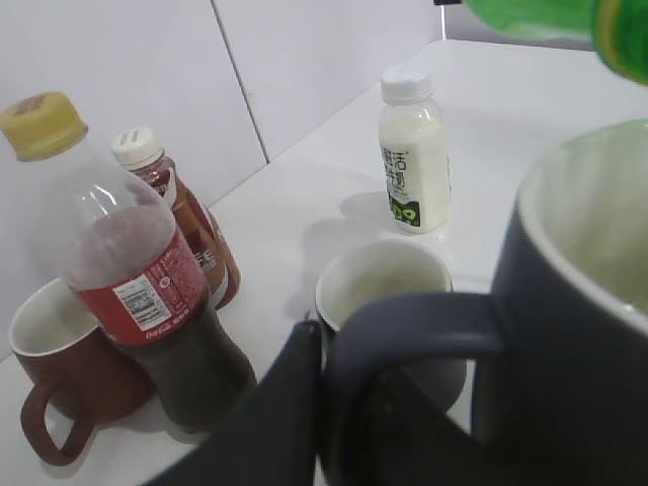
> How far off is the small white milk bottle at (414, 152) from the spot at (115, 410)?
11.4 in
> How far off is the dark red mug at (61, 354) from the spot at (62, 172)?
5.7 in
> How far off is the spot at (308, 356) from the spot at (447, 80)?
24.7 in
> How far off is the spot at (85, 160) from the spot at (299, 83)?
15.8 in
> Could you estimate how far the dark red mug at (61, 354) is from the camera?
12.2 in
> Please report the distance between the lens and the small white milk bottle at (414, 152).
15.6 in
